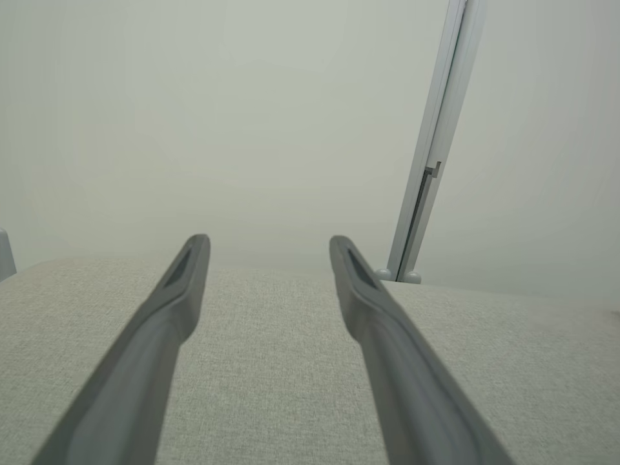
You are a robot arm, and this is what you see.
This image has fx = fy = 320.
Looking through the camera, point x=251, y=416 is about 240 mm away.
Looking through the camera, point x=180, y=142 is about 676 mm away.
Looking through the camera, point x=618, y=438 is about 268 mm away.
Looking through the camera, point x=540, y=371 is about 331 mm away.
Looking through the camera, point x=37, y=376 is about 241 mm away.
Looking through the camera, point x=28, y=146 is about 671 mm away.
